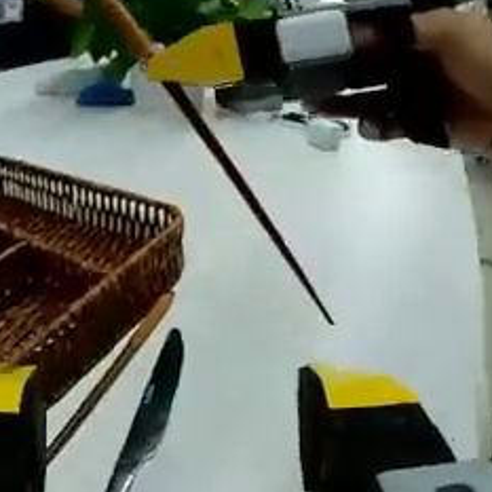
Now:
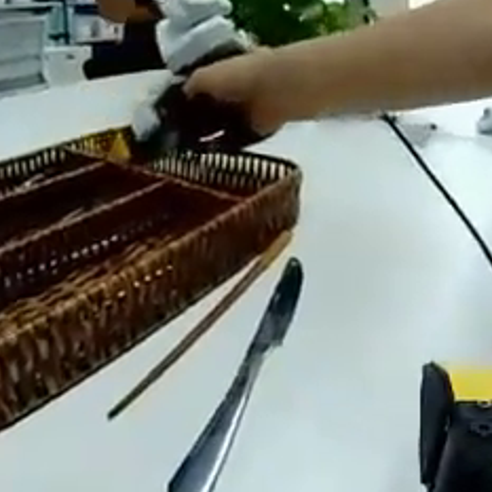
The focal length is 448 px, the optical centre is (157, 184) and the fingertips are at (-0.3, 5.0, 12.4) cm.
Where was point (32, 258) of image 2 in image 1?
out of view
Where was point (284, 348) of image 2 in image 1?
[157, 458]
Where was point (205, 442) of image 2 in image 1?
out of view
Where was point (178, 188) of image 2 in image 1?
[38, 252]
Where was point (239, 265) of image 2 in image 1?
[112, 343]
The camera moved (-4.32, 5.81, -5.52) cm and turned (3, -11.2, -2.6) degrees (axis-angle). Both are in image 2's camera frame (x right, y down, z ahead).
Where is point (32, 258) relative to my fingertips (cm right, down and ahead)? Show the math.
Match in image 1: out of view, so can't triangulate
Depth ~ 29.1 cm
Right of the camera ~ -8.4 cm
Down from the camera ~ 5.0 cm
Offset = (right, down, depth) - fingertips = (-8.4, 5.0, 29.1) - (-0.3, 5.0, 12.4) = (-8.1, 0.0, 16.7) cm
Would the fingertips close on that exact spot? no
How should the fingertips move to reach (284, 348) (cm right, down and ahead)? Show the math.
Match in image 1: (157, 458)
Lens distortion: too large to triangulate
Depth ~ 24.6 cm
Right of the camera ~ 7.6 cm
Down from the camera ~ 9.7 cm
Offset = (right, down, depth) - fingertips = (7.6, 9.7, 24.6) - (-0.3, 5.0, 12.4) = (7.9, 4.7, 12.2) cm
Would the fingertips close on that exact spot? no
